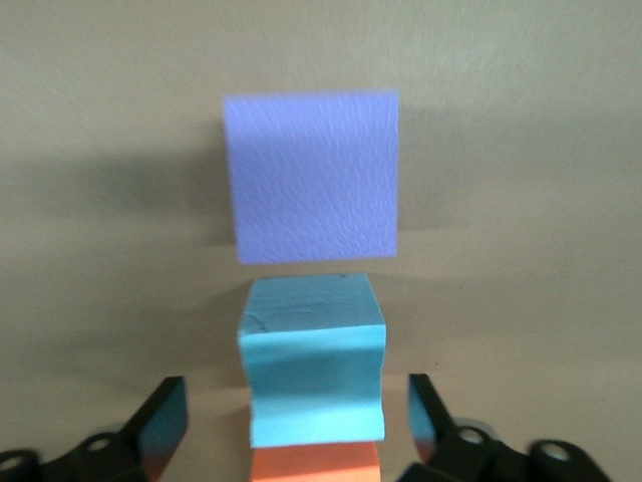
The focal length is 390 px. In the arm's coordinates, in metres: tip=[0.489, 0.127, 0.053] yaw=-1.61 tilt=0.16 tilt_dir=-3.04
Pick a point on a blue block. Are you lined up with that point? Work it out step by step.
Blue block: at (313, 330)
Going straight down, the gripper lands at: (298, 384)
Error right in the image ≈ 0.008 m
Error up in the image ≈ 0.031 m
Image right, in the arm's axes = (cos(yaw), sin(yaw)) = (cos(-1.61), sin(-1.61)) = (-0.039, -0.999)
Image up, in the arm's axes = (-sin(yaw), cos(yaw)) = (0.999, -0.039)
Move = error right * image right + error up * image up = 0.008 * (-0.039, -0.999) + 0.031 * (0.999, -0.039) = (0.031, -0.009) m
Goal = tip + move = (0.489, 0.127) + (0.031, -0.009) = (0.520, 0.118) m
Length of the move = sqrt(0.031^2 + (-0.009)^2) = 0.032 m
Lined up (within 0.02 m)? 0.032 >= 0.02, so no
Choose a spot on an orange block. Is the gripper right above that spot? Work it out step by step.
Orange block: at (328, 462)
Going straight down, the gripper lands at: (298, 384)
Error right in the image ≈ 0.013 m
Error up in the image ≈ -0.051 m
Image right, in the arm's axes = (cos(yaw), sin(yaw)) = (cos(-1.61), sin(-1.61)) = (-0.039, -0.999)
Image up, in the arm's axes = (-sin(yaw), cos(yaw)) = (0.999, -0.039)
Move = error right * image right + error up * image up = 0.013 * (-0.039, -0.999) + (-0.051) * (0.999, -0.039) = (-0.051, -0.011) m
Goal = tip + move = (0.489, 0.127) + (-0.051, -0.011) = (0.438, 0.116) m
Length of the move = sqrt((-0.051)^2 + (-0.011)^2) = 0.052 m
Lined up (within 0.02 m)? 0.052 >= 0.02, so no
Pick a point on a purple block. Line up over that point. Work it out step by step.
Purple block: at (313, 156)
Going straight down, the gripper lands at: (298, 384)
Error right in the image ≈ 0.008 m
Error up in the image ≈ 0.094 m
Image right, in the arm's axes = (cos(yaw), sin(yaw)) = (cos(-1.61), sin(-1.61)) = (-0.039, -0.999)
Image up, in the arm's axes = (-sin(yaw), cos(yaw)) = (0.999, -0.039)
Move = error right * image right + error up * image up = 0.008 * (-0.039, -0.999) + 0.094 * (0.999, -0.039) = (0.094, -0.012) m
Goal = tip + move = (0.489, 0.127) + (0.094, -0.012) = (0.583, 0.115) m
Length of the move = sqrt(0.094^2 + (-0.012)^2) = 0.095 m
Lined up already (within 0.02 m)? 0.095 >= 0.02, so no
